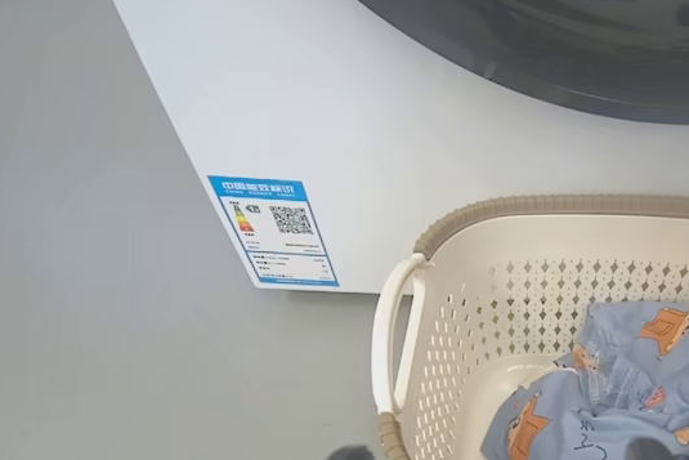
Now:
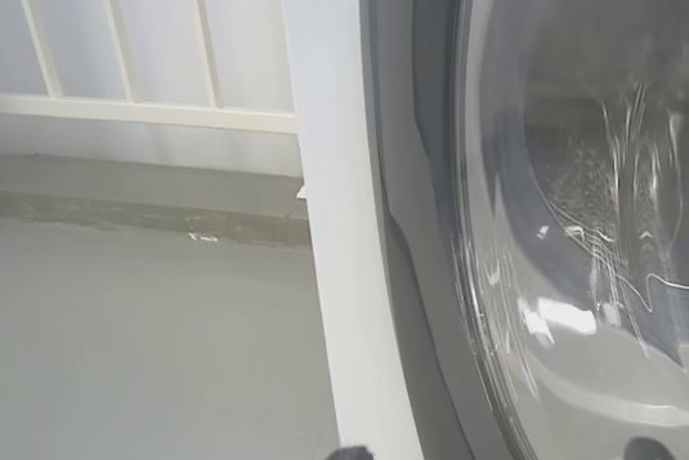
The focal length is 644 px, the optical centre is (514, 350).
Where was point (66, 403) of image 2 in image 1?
out of view
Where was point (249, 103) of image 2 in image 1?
out of view
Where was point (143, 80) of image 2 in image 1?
out of view
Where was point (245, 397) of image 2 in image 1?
[101, 122]
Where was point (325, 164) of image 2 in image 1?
out of view
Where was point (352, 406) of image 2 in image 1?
[176, 93]
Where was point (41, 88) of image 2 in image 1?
out of view
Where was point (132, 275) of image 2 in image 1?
out of view
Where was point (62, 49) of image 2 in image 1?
out of view
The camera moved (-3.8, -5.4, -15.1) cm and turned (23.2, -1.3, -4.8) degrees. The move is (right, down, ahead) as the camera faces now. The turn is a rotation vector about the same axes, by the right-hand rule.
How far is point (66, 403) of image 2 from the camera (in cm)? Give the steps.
In image 1: out of view, so can't triangulate
Depth by eye ~ 81.9 cm
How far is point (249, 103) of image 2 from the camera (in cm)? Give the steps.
In image 1: out of view, so can't triangulate
Depth by eye ~ 113.7 cm
